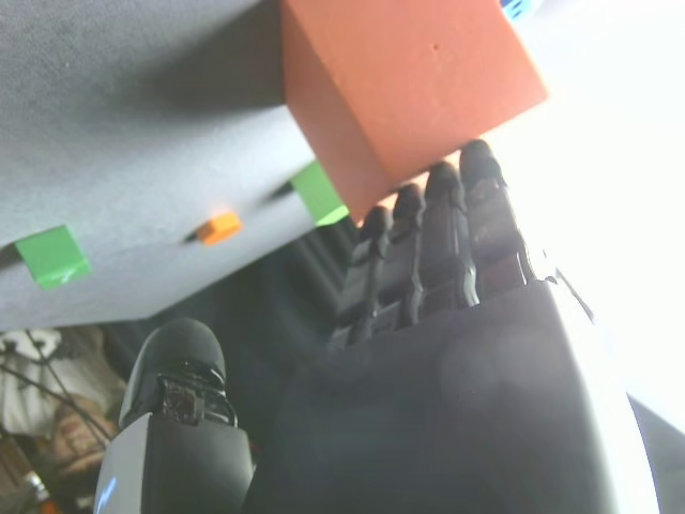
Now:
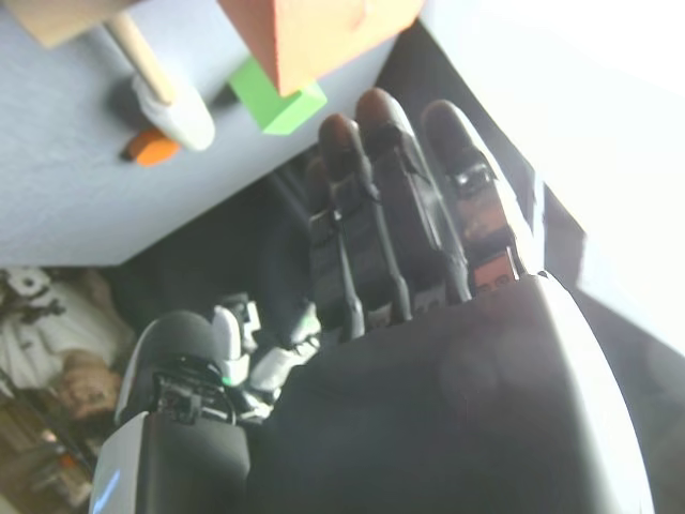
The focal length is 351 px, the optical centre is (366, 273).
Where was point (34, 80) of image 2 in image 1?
[149, 194]
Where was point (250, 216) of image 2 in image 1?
[275, 277]
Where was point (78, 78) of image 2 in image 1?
[181, 190]
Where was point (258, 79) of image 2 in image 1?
[316, 181]
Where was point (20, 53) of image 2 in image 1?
[148, 178]
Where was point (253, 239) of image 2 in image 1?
[275, 298]
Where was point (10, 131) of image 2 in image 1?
[115, 228]
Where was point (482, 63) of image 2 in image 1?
[503, 165]
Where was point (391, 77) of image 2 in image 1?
hidden
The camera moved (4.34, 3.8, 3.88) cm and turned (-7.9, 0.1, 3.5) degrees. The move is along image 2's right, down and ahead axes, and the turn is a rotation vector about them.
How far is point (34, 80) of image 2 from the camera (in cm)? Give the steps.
In image 1: (149, 194)
Lens distortion: too large to triangulate
Depth by eye ≈ 22.0 cm
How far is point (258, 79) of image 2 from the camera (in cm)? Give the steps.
In image 1: (316, 181)
Lens distortion: small
Corrected for the turn = (316, 181) rotated by (7.9, -0.1, -3.5) degrees = (306, 130)
Disparity in y = 130 − 79 = 51 px
Pixels from centre = 130 − 273 = -143 px
Depth = (focal length × move down − pixels from centre × move ahead) / disparity = (351 × 3.8 − (-143) × 3.88) / 51 = (1333.8 − (-554.84)) / 51 = 1888.64 / 51 = 37.0 cm
